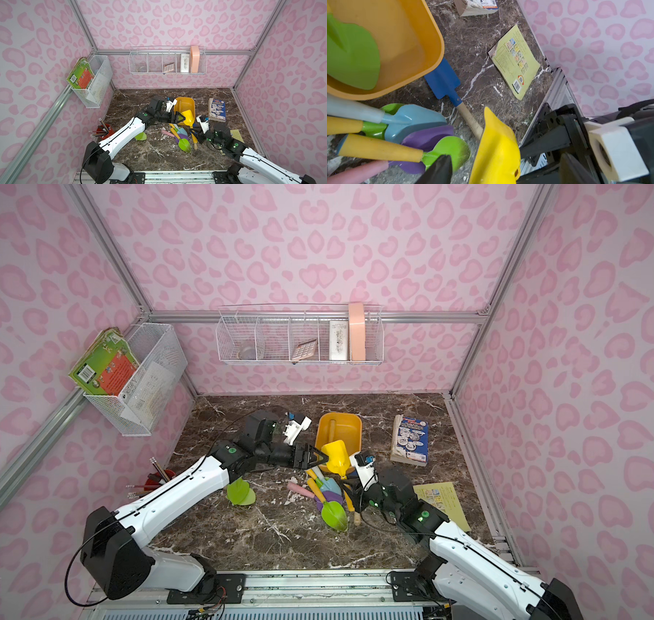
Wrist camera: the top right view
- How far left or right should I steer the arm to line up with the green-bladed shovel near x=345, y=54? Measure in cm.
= left 23
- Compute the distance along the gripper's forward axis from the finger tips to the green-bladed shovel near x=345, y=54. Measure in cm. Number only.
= 16
